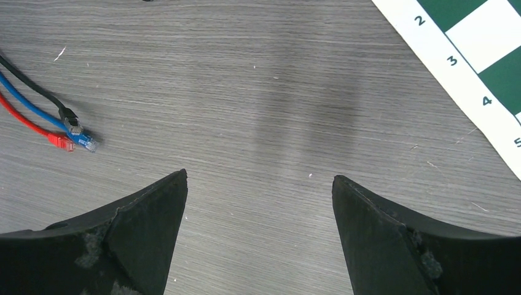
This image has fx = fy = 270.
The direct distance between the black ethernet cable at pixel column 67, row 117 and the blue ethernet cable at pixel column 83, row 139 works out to 1.1 inches.
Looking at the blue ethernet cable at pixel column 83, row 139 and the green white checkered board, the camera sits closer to the green white checkered board.
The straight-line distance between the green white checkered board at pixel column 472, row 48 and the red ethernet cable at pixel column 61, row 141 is 16.1 inches.
